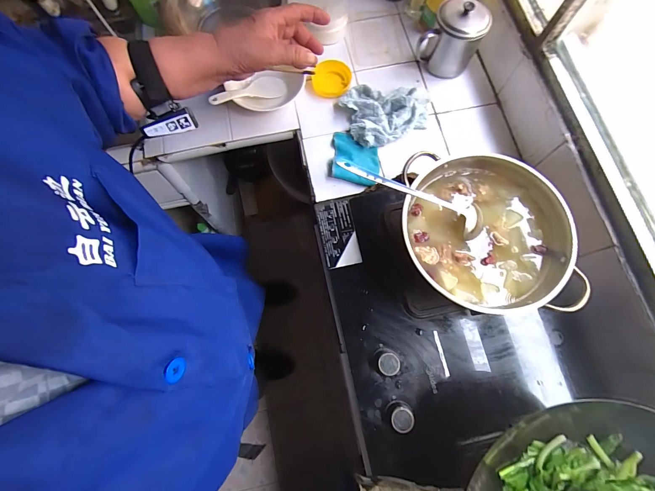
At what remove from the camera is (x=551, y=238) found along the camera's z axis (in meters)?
0.517

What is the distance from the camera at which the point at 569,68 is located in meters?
0.538

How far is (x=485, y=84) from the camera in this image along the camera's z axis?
68.0 cm

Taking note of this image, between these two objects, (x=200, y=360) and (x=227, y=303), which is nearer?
(x=200, y=360)

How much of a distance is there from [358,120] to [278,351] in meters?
0.884

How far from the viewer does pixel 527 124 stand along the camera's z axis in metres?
0.597

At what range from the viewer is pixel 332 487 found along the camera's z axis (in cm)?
113.3

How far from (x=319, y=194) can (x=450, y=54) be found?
0.399 metres

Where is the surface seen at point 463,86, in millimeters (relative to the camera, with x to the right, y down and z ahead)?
(299, -348, 682)

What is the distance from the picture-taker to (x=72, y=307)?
0.189m

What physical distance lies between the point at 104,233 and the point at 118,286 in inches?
1.60

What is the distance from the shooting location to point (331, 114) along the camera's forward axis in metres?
0.685

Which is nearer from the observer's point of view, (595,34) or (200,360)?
(200,360)

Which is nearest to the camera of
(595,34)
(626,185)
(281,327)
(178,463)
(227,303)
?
(178,463)

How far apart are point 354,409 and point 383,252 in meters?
0.304

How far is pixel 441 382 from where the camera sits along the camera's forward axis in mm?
559

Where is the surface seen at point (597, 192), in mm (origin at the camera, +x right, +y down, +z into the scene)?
(441, -86, 509)

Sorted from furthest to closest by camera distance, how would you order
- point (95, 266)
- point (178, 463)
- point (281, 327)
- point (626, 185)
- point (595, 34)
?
point (281, 327)
point (595, 34)
point (626, 185)
point (178, 463)
point (95, 266)

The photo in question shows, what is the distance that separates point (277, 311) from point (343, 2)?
0.980 meters

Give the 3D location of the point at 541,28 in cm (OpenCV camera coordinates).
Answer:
(38.9, -39.4, 56.7)

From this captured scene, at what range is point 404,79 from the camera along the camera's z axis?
69.6cm

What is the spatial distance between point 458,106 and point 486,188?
0.805 feet

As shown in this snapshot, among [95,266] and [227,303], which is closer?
[95,266]
